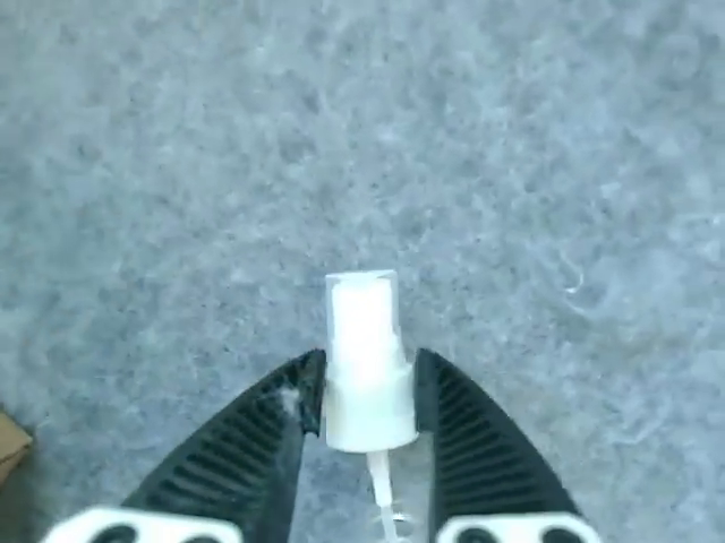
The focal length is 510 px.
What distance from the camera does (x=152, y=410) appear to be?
0.482ft

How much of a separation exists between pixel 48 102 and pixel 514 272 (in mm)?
133

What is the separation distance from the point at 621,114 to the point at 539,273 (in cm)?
4.1

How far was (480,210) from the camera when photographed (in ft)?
0.413

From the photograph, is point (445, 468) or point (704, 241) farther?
point (704, 241)

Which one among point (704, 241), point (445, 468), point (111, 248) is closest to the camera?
point (445, 468)

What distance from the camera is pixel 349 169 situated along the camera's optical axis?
0.425 feet

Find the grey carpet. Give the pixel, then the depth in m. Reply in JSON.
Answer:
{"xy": [171, 136], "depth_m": 0.136}

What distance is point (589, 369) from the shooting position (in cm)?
12.7

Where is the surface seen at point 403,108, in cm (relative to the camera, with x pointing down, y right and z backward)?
(-4.0, 0.7, -12.6)

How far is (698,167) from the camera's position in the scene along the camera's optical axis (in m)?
0.117

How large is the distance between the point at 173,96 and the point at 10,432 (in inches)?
4.28

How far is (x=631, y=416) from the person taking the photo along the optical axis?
0.127m

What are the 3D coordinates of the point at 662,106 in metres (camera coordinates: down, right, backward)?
(-0.038, 0.065, -0.117)

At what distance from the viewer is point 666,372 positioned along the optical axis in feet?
0.408

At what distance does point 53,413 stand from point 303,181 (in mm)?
103

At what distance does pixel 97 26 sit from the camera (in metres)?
0.134

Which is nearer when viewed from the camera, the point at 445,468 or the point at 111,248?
the point at 445,468
